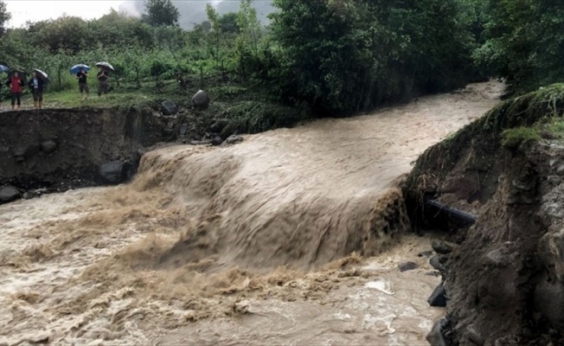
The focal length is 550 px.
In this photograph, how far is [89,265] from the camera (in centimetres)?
905

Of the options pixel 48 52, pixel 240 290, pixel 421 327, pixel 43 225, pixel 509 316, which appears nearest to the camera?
pixel 509 316

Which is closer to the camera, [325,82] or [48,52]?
[325,82]

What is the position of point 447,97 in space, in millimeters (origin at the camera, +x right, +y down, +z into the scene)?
(4898, -2238, 16219)

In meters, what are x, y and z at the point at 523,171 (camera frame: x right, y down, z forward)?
(2.26, -0.01, 5.13)

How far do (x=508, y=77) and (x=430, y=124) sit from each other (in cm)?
412

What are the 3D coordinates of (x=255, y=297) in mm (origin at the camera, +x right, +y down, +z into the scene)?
(-343, 1623, 7121)

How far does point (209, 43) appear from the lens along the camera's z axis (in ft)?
69.6

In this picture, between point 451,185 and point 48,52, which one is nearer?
point 451,185

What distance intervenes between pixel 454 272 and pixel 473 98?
11265mm

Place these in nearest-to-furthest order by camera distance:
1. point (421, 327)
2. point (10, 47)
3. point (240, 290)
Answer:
point (421, 327) < point (240, 290) < point (10, 47)

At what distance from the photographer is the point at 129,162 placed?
14688 millimetres

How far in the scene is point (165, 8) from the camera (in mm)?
35312

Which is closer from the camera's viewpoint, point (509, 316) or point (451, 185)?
point (509, 316)

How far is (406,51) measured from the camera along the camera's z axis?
15203 mm

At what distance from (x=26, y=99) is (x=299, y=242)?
11.9 m

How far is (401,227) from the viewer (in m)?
8.37

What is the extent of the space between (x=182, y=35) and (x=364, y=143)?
18.9m

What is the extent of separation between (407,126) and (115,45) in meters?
16.1

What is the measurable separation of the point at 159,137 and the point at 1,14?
14.4 meters

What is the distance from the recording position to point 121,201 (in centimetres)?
1260

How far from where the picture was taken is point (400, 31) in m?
15.1

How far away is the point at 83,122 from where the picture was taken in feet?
48.8
